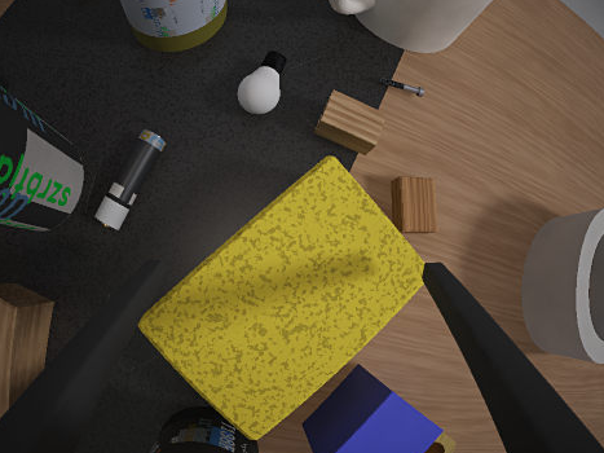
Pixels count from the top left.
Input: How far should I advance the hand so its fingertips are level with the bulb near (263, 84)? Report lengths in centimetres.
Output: 6.3 cm
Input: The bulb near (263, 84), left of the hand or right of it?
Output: Left
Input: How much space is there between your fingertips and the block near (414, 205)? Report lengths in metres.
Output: 0.084 m
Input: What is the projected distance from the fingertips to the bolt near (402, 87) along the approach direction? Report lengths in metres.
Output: 0.098 m
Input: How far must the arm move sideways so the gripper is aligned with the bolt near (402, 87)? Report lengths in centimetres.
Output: Right 6.4 cm
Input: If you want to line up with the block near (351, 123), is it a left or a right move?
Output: Right
